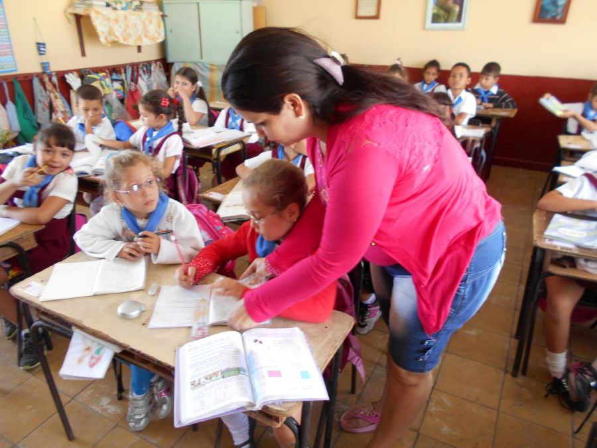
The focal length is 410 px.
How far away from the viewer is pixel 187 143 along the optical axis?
9.93 ft

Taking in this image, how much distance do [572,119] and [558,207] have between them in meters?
2.67

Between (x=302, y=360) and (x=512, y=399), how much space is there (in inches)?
53.7

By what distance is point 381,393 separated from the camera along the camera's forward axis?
1847mm

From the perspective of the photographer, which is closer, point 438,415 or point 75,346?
point 75,346

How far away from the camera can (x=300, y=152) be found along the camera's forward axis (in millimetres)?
2262

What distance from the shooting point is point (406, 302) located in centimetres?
112

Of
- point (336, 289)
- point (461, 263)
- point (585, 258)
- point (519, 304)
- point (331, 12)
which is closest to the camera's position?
point (461, 263)

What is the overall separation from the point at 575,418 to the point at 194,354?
5.57ft

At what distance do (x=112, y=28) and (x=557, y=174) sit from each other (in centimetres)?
511

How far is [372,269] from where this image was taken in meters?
1.34

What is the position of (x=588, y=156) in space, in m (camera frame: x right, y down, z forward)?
(1.47, -0.34, 2.06)

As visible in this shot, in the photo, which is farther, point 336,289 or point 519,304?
point 519,304

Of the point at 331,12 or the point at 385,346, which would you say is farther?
the point at 331,12

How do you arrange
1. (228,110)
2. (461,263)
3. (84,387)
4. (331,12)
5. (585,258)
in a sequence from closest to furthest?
1. (461,263)
2. (585,258)
3. (84,387)
4. (228,110)
5. (331,12)

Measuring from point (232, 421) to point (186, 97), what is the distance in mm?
3111

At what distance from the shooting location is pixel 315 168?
114cm

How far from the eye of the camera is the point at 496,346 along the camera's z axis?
7.07 feet

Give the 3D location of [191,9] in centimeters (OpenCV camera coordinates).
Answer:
(-149, -297, 567)

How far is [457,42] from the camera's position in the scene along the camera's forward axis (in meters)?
4.93

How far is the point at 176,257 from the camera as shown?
143cm

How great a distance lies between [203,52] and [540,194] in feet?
15.5

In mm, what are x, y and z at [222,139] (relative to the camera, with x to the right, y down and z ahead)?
(-580, -648, 3117)
